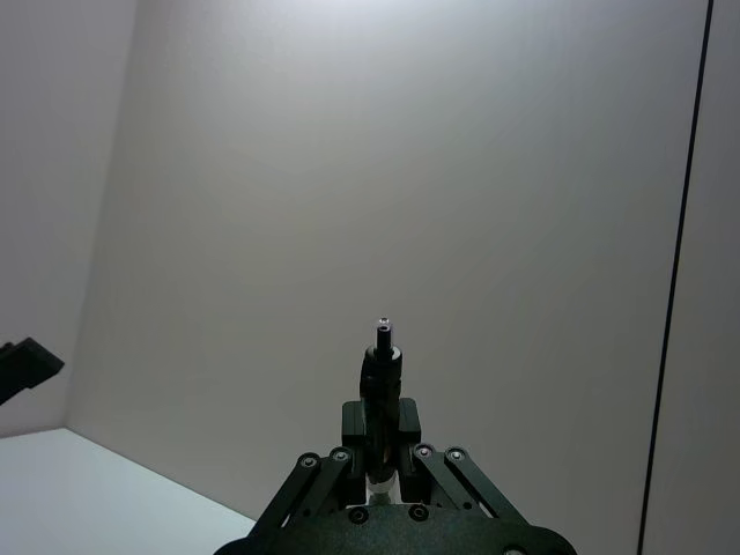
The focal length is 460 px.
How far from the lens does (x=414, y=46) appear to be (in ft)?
1.906

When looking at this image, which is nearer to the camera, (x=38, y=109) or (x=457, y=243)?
(x=457, y=243)

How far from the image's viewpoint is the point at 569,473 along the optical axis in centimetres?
46.6

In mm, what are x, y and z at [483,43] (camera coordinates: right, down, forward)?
(139, -280, 540)

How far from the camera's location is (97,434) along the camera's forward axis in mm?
815

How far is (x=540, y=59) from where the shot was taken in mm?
508

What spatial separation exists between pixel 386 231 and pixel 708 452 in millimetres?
399

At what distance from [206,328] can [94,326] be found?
0.937 feet

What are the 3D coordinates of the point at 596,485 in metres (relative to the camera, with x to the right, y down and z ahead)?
(0.230, 0.209, 0.454)

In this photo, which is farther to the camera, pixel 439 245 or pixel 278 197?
pixel 278 197

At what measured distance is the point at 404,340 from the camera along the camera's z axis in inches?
22.11

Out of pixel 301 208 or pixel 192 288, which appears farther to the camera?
pixel 192 288

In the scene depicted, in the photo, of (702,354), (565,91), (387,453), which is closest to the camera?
(387,453)

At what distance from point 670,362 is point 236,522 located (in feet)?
1.883

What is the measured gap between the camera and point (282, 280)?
25.73 inches

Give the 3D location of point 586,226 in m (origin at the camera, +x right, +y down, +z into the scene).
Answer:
(0.230, -0.054, 0.475)

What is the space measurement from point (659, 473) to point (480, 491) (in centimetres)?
42.0

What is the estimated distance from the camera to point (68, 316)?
0.832m

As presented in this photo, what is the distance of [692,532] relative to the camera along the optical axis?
0.415 m

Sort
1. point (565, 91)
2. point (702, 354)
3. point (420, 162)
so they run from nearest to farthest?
1. point (702, 354)
2. point (565, 91)
3. point (420, 162)

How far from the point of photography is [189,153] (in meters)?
0.759

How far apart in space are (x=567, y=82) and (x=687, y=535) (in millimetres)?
465

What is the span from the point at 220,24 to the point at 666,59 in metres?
0.645
